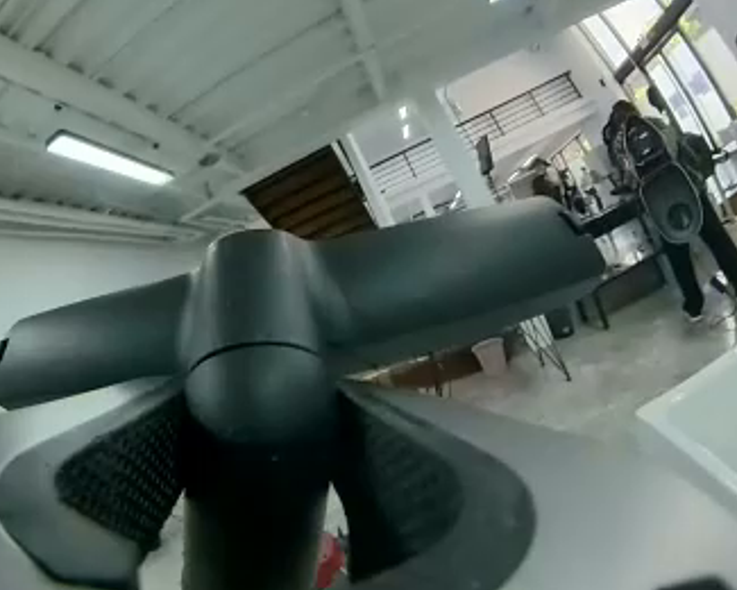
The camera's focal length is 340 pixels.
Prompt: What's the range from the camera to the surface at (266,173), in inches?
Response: It's roughly 132.4 in from the lens.

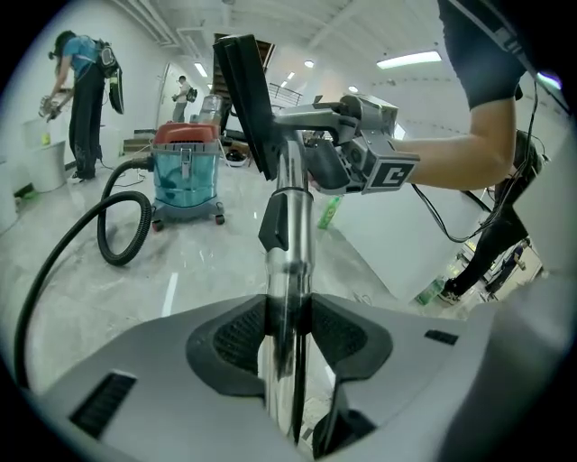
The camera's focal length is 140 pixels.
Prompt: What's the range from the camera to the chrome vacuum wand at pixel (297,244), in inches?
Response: It's roughly 4.3 in from the lens.

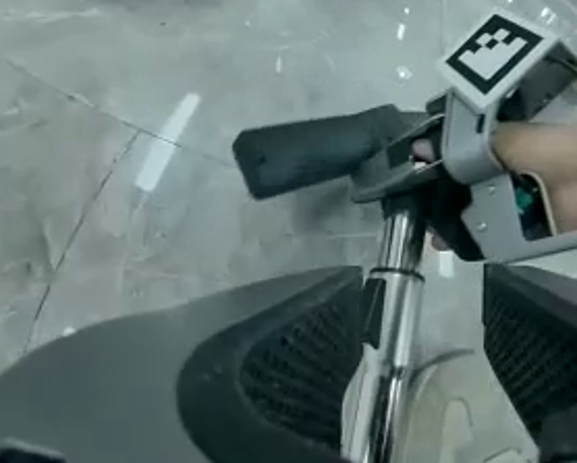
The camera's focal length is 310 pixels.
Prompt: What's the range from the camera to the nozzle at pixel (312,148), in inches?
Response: It's roughly 8.9 in from the lens.

